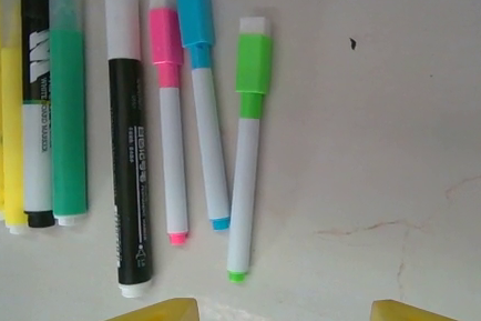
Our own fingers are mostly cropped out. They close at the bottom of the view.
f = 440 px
Input: Which of the green cap near (254, 60) and the green highlighter near (68, 108) sits nearer to my fingertips?
(1) the green highlighter
(2) the green cap
Output: 2
Input: Are you pointing at the pink cap near (164, 36) closely enough that the miss is under 0.034 m?
(1) Yes
(2) No
Output: 2
Input: Is the black marker near (126, 151) leftward or rightward of the gripper?
(1) left
(2) right
Output: 1
Input: In which direction and by how much should the end effector translate sideways to align with the black-and-white marker near (36, 84)?
(1) 0.126 m left
(2) 0.126 m right
Output: 1
Input: left shift needed to align gripper with the blue cap near (195, 13)?
(1) No
(2) Yes
Output: 2
Input: In the wrist camera image, does the gripper need to move up or down to point straight at the blue cap near (195, 13)?
(1) down
(2) up
Output: 2
